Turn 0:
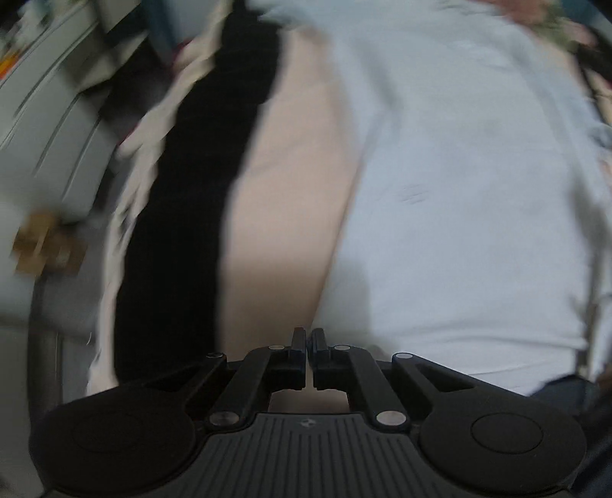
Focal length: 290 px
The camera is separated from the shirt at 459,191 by 0.23 m.
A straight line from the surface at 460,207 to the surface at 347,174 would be 0.10 m long.
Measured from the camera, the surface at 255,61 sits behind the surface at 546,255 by 0.05 m.
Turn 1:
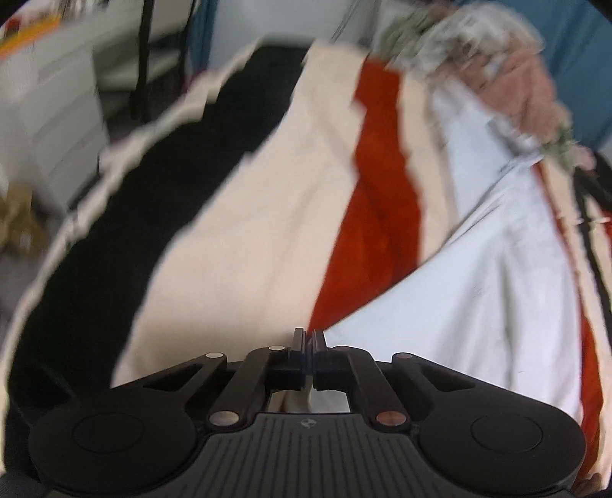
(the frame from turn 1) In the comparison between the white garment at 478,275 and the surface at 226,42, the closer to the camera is the white garment at 478,275.
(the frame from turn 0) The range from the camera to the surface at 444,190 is 0.23 m.
